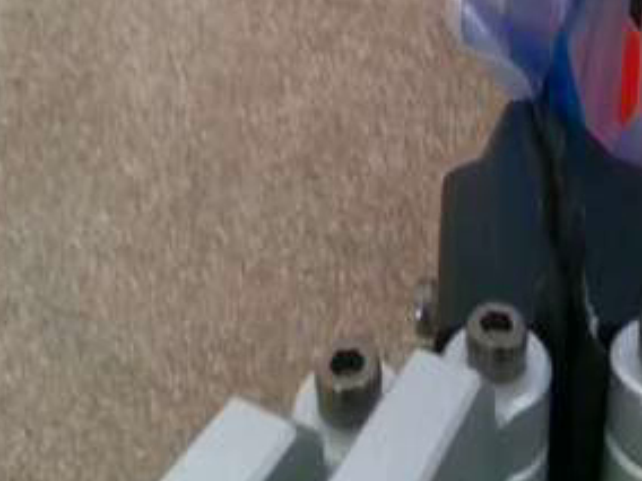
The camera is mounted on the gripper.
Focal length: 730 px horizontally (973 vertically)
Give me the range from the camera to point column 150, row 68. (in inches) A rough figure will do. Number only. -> 14
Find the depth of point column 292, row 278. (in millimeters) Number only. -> 336
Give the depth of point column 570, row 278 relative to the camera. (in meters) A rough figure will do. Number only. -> 0.10
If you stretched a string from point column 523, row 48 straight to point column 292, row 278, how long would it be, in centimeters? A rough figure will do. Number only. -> 22
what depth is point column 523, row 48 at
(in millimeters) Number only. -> 127
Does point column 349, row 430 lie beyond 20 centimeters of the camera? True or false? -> False
